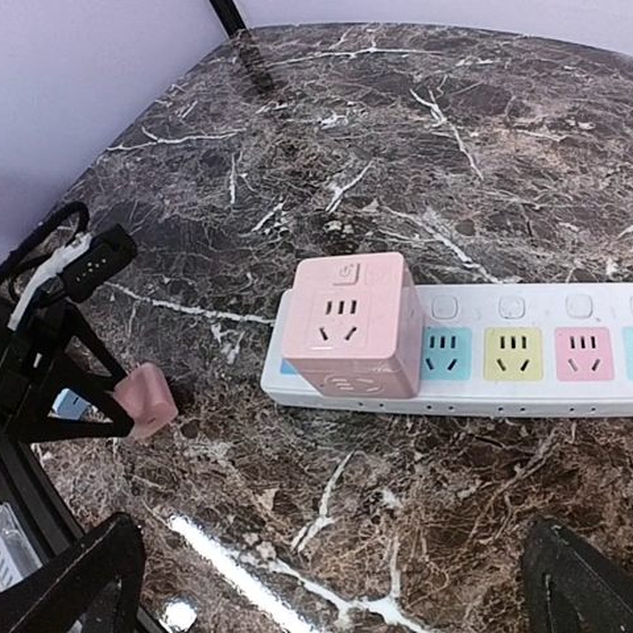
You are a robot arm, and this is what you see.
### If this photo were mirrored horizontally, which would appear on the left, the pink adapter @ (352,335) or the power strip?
the power strip

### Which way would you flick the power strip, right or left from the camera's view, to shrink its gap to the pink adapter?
left

